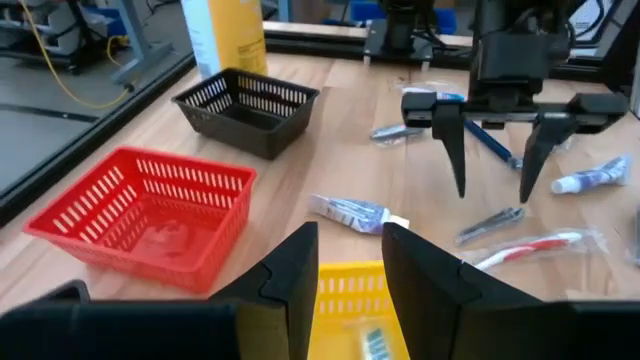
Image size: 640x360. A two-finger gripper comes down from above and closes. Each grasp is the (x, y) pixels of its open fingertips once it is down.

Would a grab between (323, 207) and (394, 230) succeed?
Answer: No

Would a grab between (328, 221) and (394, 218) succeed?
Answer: No

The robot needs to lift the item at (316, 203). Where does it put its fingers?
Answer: [[345, 246], [356, 192]]

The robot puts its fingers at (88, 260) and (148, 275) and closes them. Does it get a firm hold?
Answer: No

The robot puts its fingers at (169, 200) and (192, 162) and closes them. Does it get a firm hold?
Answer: Yes

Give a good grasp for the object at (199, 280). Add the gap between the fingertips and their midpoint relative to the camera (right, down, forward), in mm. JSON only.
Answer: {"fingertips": [[96, 300], [136, 239]], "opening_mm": 56, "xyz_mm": [-165, 68, 260]}

